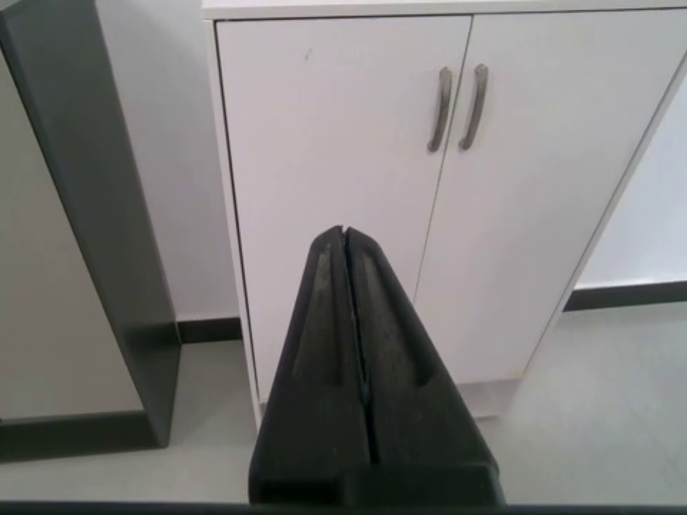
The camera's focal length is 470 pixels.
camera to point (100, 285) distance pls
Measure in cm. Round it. 73
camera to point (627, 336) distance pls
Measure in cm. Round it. 136
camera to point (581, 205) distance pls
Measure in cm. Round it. 75
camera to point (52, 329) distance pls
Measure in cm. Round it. 78
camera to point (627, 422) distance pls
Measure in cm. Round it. 118
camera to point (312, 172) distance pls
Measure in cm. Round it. 63
